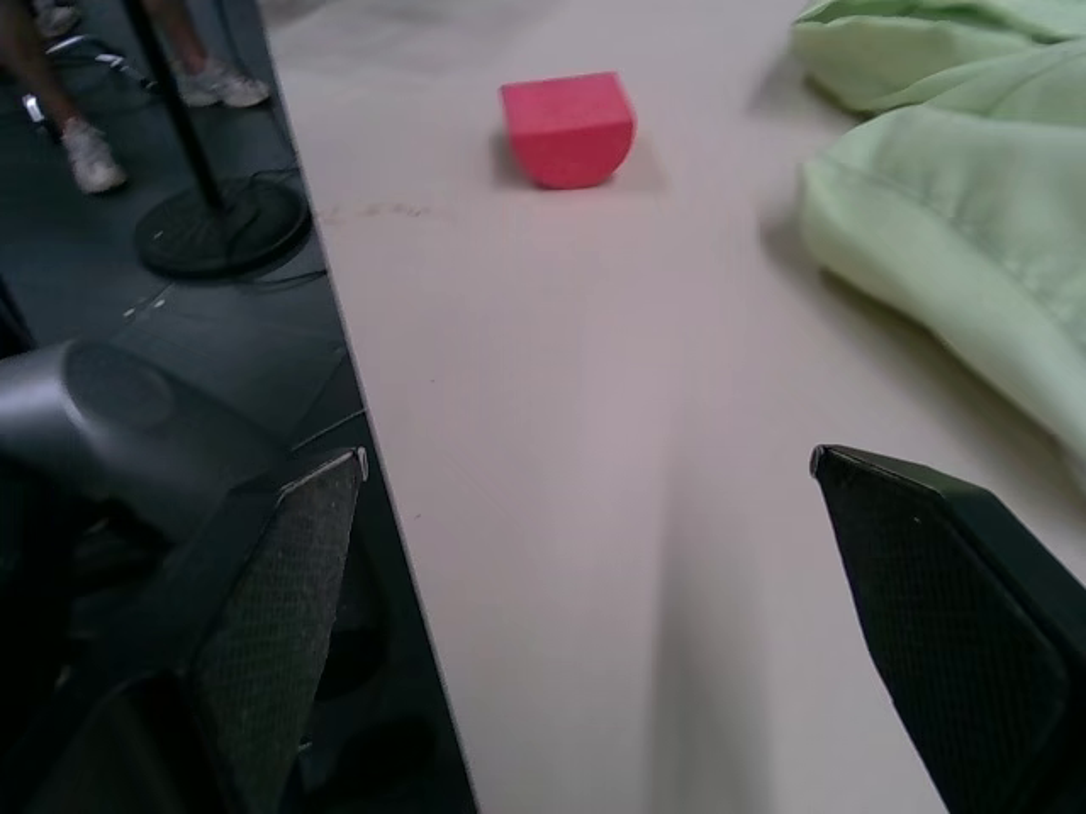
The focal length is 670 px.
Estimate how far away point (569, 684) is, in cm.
14.0
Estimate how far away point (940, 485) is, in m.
0.075
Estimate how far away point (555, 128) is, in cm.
25.4
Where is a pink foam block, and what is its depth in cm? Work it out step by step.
Pixel: (570, 126)
Opposite edges: (512, 140), (633, 125)
Size in the image = √((633 − 512)² + (140 − 125)²) = 122 px
Actual size ≈ 4.7 cm
Distance = focal length × actual size ÷ size in the image = 670 × 4.7 ÷ 122 = 25.8 cm
